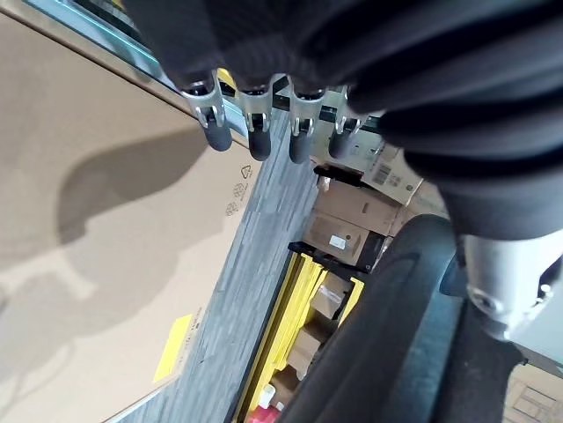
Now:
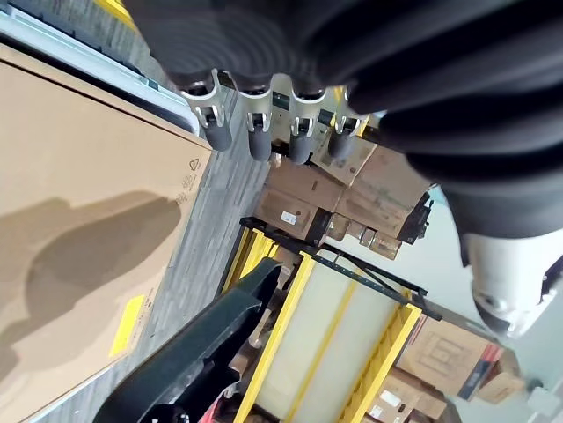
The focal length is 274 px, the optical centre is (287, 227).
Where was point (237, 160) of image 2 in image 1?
[286, 184]
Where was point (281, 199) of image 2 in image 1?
[330, 223]
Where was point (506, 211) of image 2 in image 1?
on the gripper
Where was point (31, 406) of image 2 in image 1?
out of view
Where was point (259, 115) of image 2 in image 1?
on the gripper
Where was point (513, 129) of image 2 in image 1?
on the gripper
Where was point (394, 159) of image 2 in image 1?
hidden
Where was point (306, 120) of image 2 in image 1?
on the gripper
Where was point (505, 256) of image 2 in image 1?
on the gripper
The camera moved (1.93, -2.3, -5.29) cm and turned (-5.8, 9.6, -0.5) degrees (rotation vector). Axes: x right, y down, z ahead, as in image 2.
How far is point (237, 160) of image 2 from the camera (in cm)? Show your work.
In image 1: (286, 184)
Lens distortion: small
Without the rotation = (286, 184) rotated by (5.8, -9.6, 0.5) degrees = (240, 154)
Parallax in y = 154 - 160 = -6 px, too small to triangulate
Depth by eye ~ 156.4 cm
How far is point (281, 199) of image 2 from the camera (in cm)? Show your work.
In image 1: (330, 223)
Lens distortion: small
Without the rotation = (330, 223) rotated by (5.8, -9.6, 0.5) degrees = (284, 195)
Parallax in y = 195 - 199 = -4 px, too small to triangulate
Depth by eye ~ 196.9 cm
